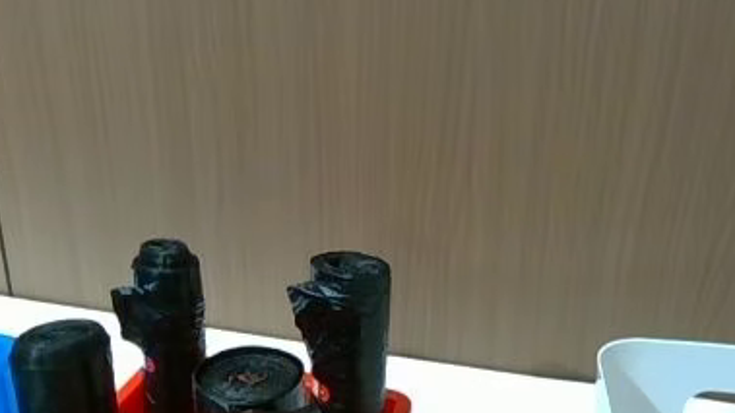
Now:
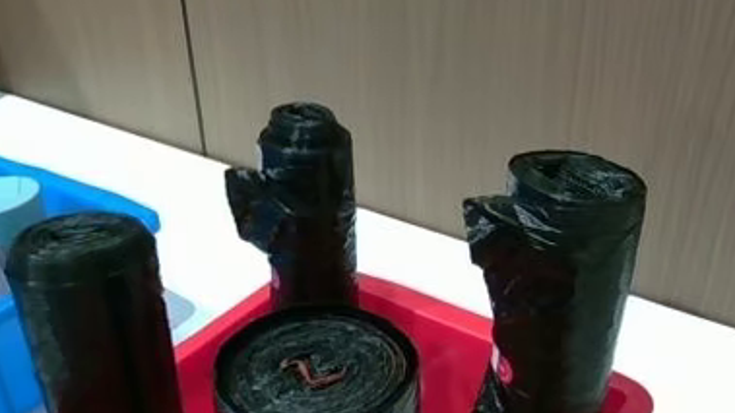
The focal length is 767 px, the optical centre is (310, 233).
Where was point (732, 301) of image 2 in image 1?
[442, 346]
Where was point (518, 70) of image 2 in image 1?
[280, 204]
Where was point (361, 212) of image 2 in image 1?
hidden
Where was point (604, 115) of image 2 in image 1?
[343, 229]
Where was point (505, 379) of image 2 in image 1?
[324, 399]
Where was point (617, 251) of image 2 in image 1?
[381, 304]
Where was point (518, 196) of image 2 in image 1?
[319, 280]
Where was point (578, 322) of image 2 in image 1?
[364, 351]
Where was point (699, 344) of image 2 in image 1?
[427, 378]
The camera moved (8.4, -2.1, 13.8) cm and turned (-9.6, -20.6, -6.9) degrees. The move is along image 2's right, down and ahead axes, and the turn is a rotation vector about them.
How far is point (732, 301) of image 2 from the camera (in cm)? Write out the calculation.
Match in image 1: (442, 346)
Lens distortion: small
Corrected for the turn = (442, 346) rotated by (9.6, 20.6, 6.9) degrees = (746, 257)
Parallax in y = 257 - 301 = -44 px
Pixels from centre = 257 - 233 = 24 px
Depth = (focal length * move down - pixels from centre * move ahead) / parallax = (767 * (-2.1) - 24 * 13.8) / (-44) = (-1610.7 - 331.2) / (-44) = -1941.9 / (-44) = 44.1 cm
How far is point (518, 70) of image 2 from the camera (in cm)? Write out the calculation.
Match in image 1: (280, 204)
Lens distortion: small
Corrected for the turn = (280, 204) rotated by (9.6, 20.6, 6.9) degrees = (579, 81)
Parallax in x = 579 - 518 = 61 px
Pixels from centre = 579 - 310 = 269 px
Depth = (focal length * move right - pixels from centre * move ahead) / parallax = (767 * 8.4 - 269 * 13.8) / 61 = (6442.8 - 3712.2) / 61 = 2730.6 / 61 = 44.8 cm
